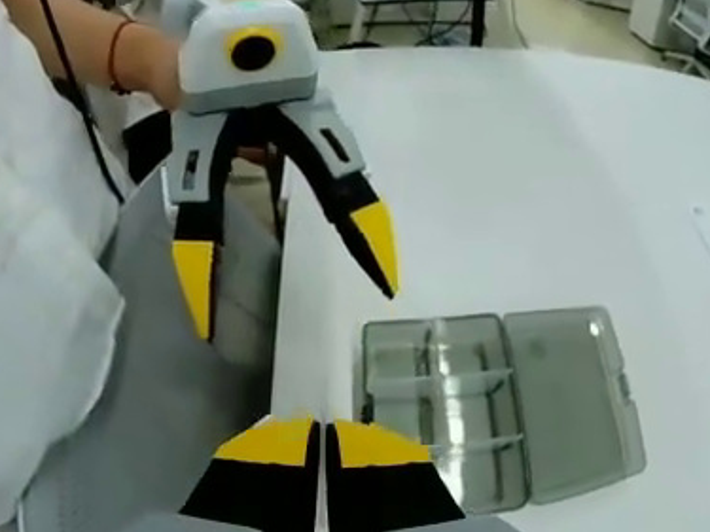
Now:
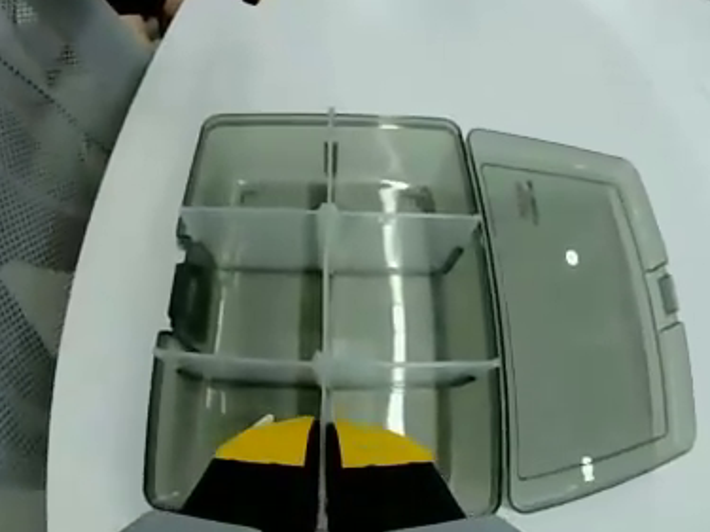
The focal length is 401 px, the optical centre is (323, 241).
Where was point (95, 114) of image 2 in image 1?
[252, 297]
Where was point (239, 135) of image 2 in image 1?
[371, 333]
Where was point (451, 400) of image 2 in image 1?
[501, 457]
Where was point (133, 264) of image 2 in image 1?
[313, 404]
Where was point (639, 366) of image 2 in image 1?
[606, 428]
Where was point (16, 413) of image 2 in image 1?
hidden
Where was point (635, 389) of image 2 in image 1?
[604, 440]
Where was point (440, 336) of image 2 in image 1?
[493, 426]
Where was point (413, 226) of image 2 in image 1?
[476, 377]
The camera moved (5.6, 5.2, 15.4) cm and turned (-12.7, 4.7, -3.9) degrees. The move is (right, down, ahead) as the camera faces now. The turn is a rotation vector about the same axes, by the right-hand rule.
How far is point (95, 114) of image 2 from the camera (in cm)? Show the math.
Same point in image 1: (252, 297)
Lens distortion: too large to triangulate
Depth by eye: about 24.1 cm
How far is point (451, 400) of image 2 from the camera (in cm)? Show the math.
Same point in image 1: (501, 457)
Lens distortion: too large to triangulate
Depth by eye: about 15.5 cm
